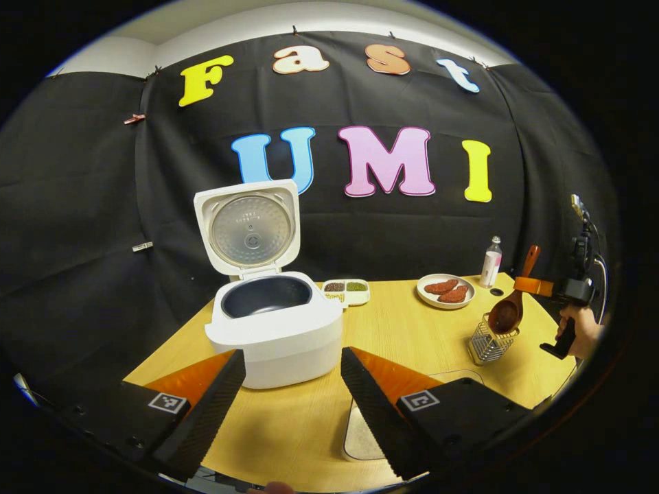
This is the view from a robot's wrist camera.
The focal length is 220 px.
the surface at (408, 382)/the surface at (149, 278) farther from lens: The surface at (149, 278).
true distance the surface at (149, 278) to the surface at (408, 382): 42 inches.
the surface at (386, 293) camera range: 29 inches.
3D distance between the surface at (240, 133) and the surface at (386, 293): 33 inches.
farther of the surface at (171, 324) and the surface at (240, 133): The surface at (171, 324).
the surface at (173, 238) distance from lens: 31 inches.
